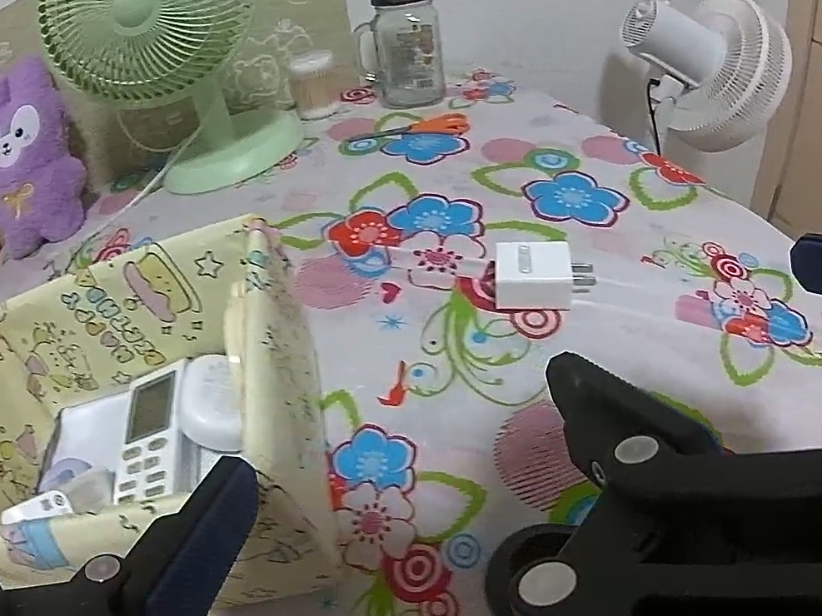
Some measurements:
Question: Going by the picture, should the white charger plug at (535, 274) be shifted right or left to make it less off-centre? Format: JSON
Answer: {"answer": "left"}

Question: If the robot shifts sideways to the camera's right, does it go toward or away from the white charger plug? Format: JSON
Answer: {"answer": "toward"}

